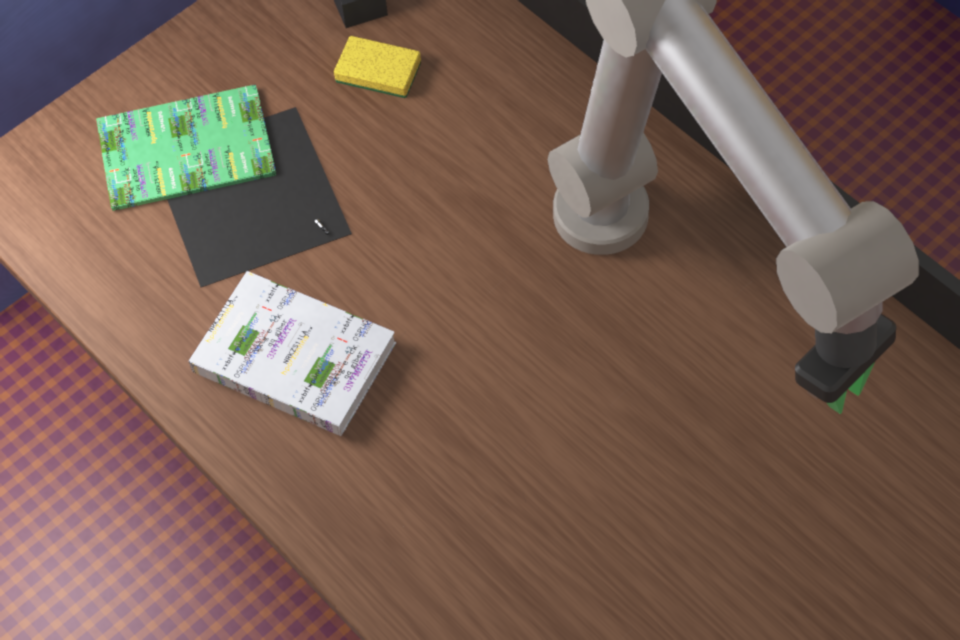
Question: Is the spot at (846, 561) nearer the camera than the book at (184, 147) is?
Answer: Yes.

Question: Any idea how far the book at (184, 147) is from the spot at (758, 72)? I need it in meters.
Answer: Roughly 1.29 meters.

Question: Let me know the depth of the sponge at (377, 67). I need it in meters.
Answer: Roughly 2.71 meters.

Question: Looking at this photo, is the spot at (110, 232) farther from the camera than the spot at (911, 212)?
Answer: No.

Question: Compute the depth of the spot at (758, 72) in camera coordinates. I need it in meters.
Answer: Roughly 3.48 meters.

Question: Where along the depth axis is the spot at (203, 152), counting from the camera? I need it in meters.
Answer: Roughly 2.66 meters.

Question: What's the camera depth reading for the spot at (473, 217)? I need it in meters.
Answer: Roughly 2.60 meters.

